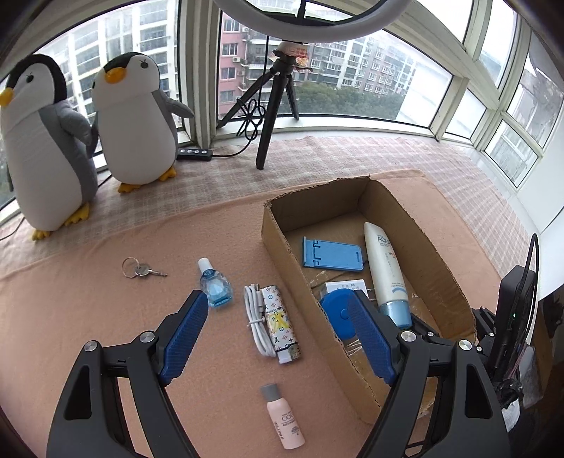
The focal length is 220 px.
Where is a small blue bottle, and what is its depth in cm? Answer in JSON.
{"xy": [215, 290], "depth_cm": 20.2}
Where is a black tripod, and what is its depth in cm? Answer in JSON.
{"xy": [274, 105], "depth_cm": 29.4}
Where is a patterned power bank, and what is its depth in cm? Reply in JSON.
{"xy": [280, 325], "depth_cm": 19.6}
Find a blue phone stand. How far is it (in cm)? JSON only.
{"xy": [333, 254], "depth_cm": 24.9}
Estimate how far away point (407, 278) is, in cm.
25.2
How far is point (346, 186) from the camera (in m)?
0.262
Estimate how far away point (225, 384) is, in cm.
16.3
